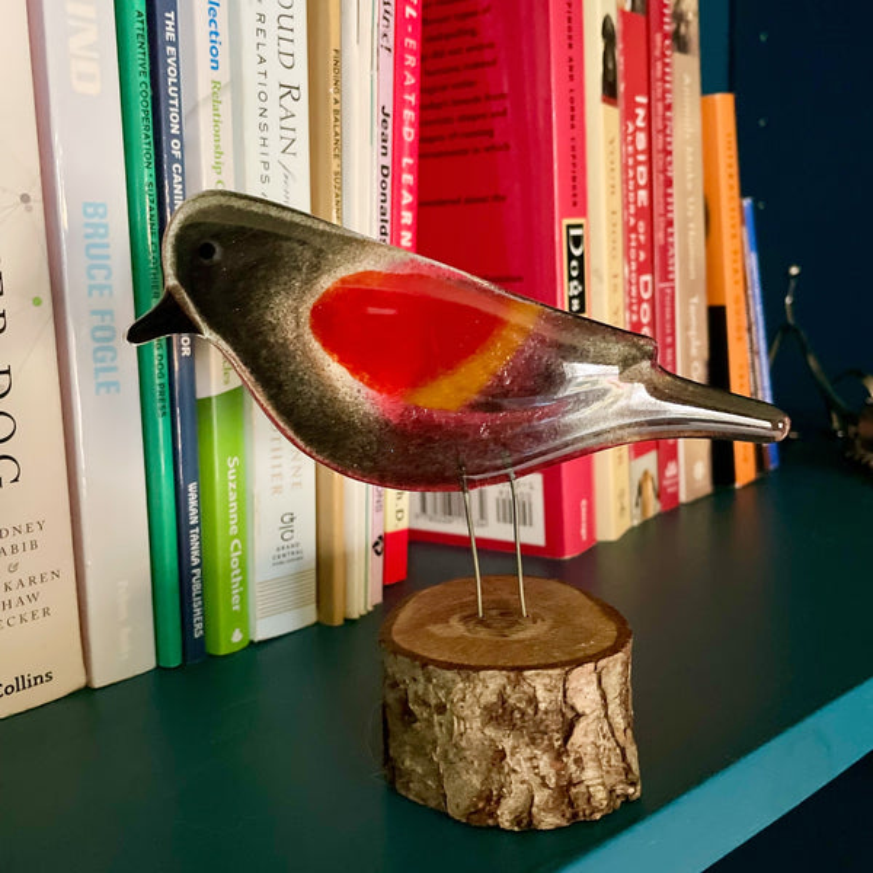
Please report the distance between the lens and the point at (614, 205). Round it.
65 centimetres
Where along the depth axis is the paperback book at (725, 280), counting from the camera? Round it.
74 centimetres
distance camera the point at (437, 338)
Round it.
48 centimetres
